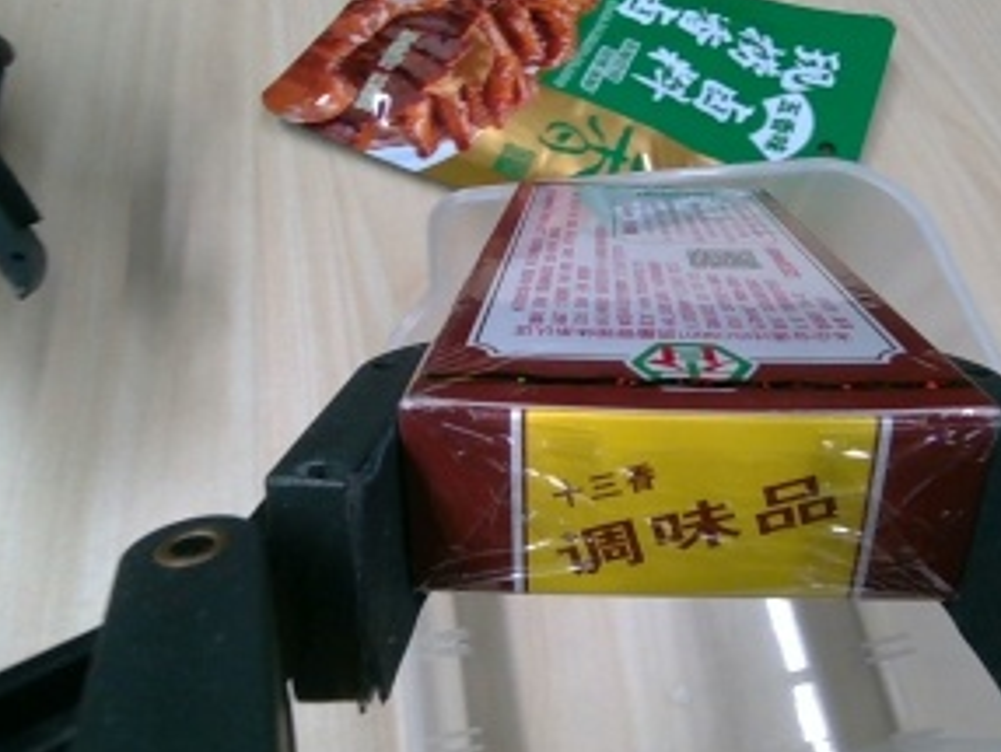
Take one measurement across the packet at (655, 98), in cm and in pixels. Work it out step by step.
True size ≈ 22.9 cm
Edges: (339, 14), (860, 153)
Size in the image = sqrt((860 - 339)^2 + (153 - 14)^2) = 539 px
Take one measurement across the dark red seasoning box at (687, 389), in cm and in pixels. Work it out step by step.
True size ≈ 5.7 cm
Edges: (411, 385), (982, 394)
Size in the image = sqrt((982 - 411)^2 + (394 - 385)^2) = 571 px
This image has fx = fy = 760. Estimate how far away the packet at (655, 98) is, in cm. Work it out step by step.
Depth = focal length * true size / size in the image = 760 * 22.9 / 539 = 32.3 cm
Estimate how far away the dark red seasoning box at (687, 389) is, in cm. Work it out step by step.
Depth = focal length * true size / size in the image = 760 * 5.7 / 571 = 7.6 cm
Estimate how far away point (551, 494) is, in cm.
7.5
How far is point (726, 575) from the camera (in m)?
0.078
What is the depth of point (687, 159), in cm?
30.7
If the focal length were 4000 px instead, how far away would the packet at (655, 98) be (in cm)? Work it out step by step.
Depth = focal length * true size / size in the image = 4000 * 22.9 / 539 = 169.9 cm
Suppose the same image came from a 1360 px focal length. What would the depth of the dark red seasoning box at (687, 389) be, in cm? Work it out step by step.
Depth = focal length * true size / size in the image = 1360 * 5.7 / 571 = 13.6 cm
